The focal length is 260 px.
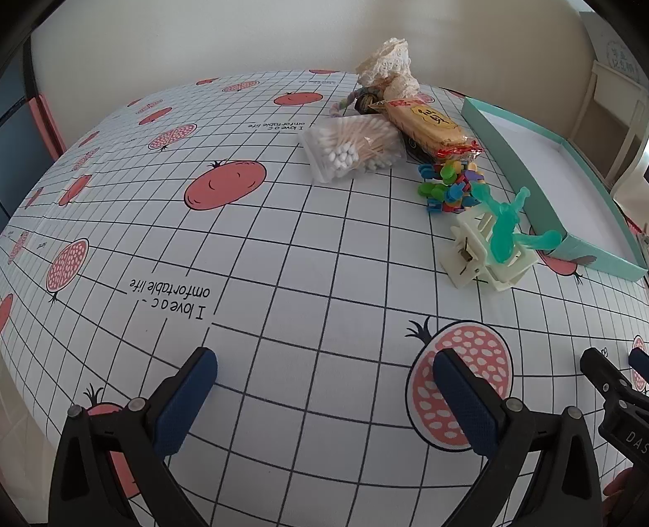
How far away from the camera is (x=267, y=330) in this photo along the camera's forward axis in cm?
12.1

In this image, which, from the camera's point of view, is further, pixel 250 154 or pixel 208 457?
pixel 250 154

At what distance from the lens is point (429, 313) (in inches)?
4.95

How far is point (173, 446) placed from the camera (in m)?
0.056

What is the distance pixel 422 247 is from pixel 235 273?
0.113 m

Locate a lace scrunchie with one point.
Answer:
(386, 62)

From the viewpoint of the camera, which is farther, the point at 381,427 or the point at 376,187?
the point at 376,187

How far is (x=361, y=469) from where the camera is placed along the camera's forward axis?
0.082m

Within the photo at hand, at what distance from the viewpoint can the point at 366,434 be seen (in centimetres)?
9.2

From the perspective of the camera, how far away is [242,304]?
5.08 inches

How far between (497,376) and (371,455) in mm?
78

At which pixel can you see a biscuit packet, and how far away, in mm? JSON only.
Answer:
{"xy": [428, 124], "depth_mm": 153}

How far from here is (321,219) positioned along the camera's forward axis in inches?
6.46

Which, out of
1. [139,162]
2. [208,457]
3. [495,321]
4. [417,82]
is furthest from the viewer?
[139,162]

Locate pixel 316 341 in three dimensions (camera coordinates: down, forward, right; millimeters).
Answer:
(37, 118, -4)

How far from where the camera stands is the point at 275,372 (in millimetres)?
108

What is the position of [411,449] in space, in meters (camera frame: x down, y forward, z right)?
(0.082, 0.086, 0.039)

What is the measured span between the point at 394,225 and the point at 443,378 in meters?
0.101

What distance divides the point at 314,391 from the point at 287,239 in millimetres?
89
